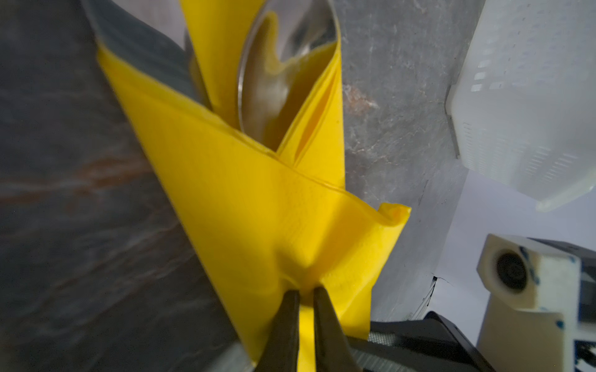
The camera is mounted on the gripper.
further back: pixel (412, 23) or pixel (424, 178): Pixel (424, 178)
pixel (527, 43) observed depth: 6.5 in
pixel (538, 67) z distance from camera: 6.1 in
pixel (428, 67) range from camera: 6.1 in
